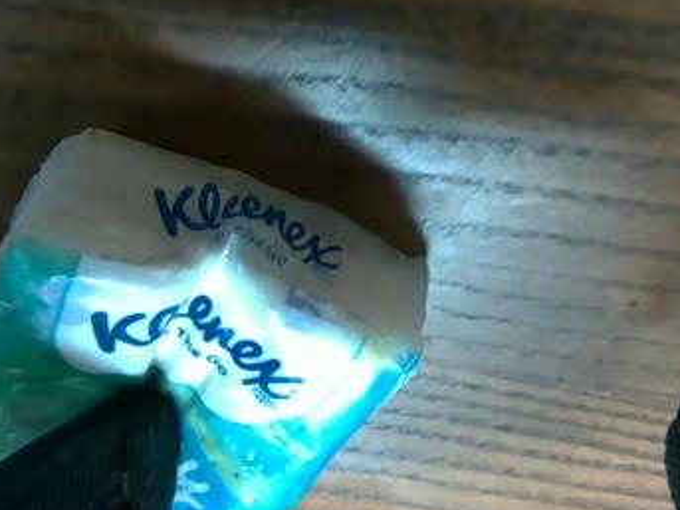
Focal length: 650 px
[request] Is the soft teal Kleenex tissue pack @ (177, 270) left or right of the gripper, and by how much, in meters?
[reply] 0.027 m to the left
